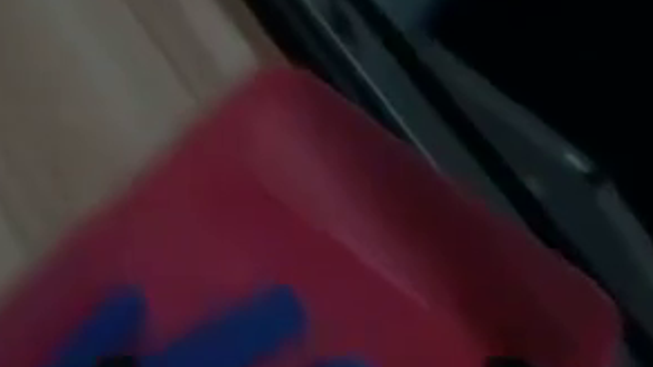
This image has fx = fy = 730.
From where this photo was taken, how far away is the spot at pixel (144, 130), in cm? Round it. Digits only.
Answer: 35
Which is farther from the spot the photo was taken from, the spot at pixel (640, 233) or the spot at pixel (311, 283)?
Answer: spot at pixel (640, 233)
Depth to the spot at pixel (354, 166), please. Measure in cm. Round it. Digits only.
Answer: 34
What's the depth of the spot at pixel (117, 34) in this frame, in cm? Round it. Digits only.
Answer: 38
